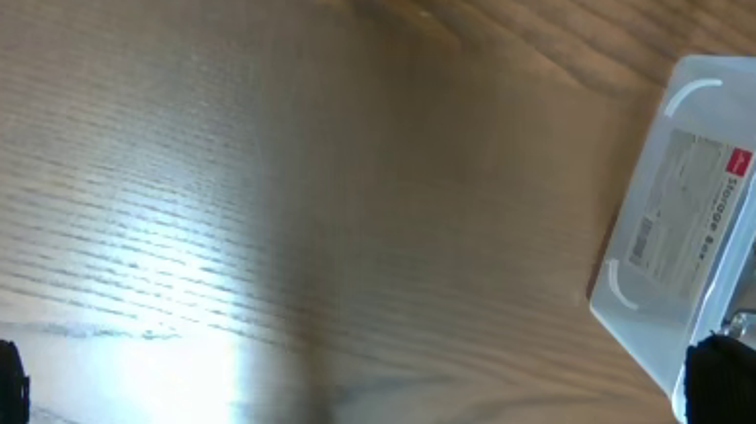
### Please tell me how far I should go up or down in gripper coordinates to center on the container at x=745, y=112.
Down by 1.7 inches.

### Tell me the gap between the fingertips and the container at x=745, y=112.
Roughly 10.5 inches.

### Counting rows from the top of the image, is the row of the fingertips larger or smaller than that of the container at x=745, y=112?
Larger.

